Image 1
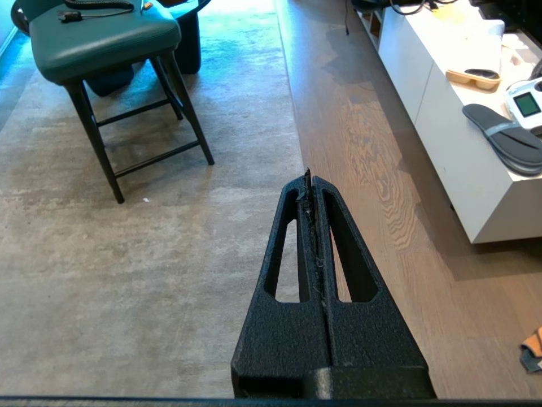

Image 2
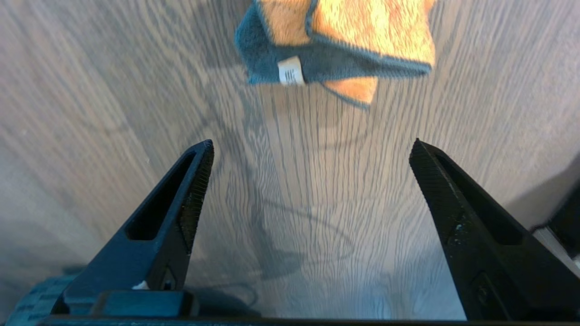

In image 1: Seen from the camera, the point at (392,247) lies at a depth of 1.27 metres.
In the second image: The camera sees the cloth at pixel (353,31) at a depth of 0.17 metres.
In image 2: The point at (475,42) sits 0.24 metres from the camera.
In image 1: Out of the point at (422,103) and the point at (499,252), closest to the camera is the point at (499,252).
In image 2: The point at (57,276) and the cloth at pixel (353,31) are 0.50 metres apart.
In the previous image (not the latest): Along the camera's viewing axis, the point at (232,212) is 1.42 metres out.
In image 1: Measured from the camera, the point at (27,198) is 1.55 metres away.
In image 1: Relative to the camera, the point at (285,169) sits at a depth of 1.54 metres.
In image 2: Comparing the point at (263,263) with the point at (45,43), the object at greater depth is the point at (263,263).
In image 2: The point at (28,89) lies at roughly 0.24 metres from the camera.
